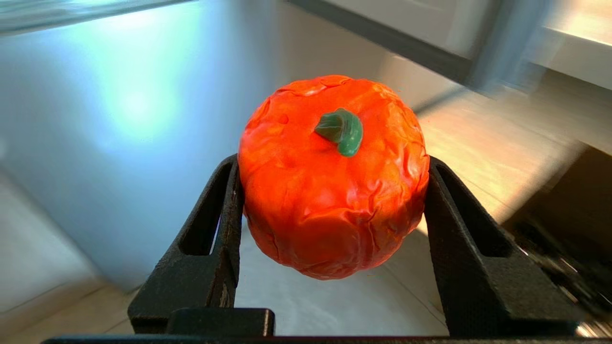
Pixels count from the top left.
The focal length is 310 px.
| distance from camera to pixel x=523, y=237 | 101.1 cm |
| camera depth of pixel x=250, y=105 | 85.4 cm |
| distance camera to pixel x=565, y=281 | 92.2 cm |
